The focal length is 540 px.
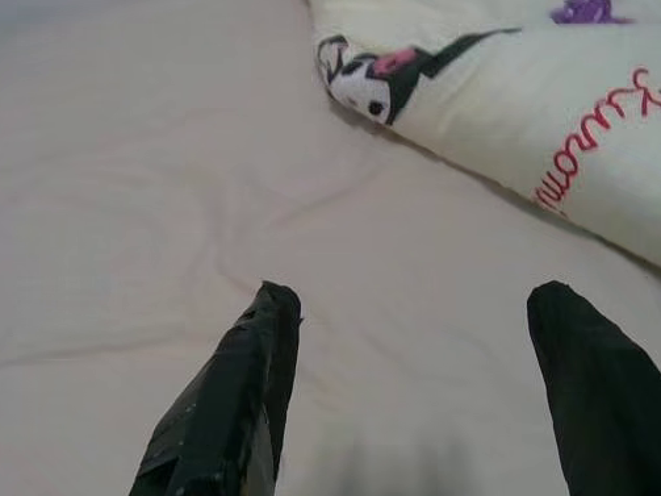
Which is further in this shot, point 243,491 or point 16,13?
point 16,13

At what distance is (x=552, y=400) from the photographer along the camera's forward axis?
0.092 meters

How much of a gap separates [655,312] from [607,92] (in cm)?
16.6

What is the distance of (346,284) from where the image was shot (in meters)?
0.450

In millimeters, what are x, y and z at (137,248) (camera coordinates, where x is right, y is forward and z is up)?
(-183, 518, 0)

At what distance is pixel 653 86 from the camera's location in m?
0.381

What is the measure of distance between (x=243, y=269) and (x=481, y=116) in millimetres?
241

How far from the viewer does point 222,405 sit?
0.070 meters

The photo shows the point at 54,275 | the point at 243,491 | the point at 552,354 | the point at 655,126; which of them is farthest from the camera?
the point at 54,275

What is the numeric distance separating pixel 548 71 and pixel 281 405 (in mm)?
402

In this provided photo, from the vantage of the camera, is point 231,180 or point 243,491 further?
point 231,180

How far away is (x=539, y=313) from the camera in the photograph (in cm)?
10.2

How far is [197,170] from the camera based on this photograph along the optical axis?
567mm

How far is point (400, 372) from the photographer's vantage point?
1.293ft

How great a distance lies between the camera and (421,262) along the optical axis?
448mm

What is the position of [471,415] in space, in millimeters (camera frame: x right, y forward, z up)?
(97, 367, -116)

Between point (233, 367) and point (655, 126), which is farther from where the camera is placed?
point (655, 126)

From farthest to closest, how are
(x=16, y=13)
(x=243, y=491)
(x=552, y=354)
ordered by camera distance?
(x=16, y=13)
(x=552, y=354)
(x=243, y=491)

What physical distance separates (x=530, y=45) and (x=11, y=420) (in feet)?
1.669

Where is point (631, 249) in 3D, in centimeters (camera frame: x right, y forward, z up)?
(23.1, 40.0, -0.1)

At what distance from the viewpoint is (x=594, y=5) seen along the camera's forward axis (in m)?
0.536

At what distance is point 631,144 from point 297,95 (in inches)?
14.23

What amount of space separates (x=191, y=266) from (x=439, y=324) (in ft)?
0.752
